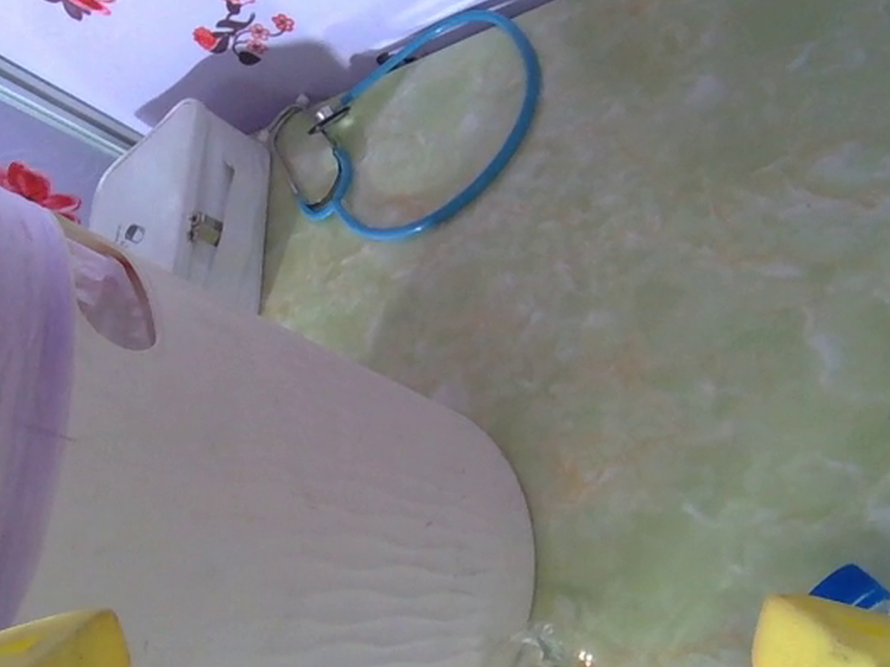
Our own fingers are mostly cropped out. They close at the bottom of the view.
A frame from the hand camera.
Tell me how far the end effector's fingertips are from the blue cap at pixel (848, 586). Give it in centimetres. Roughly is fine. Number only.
24

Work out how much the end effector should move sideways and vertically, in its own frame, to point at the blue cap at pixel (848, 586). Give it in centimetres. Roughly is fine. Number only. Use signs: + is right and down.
16, 11

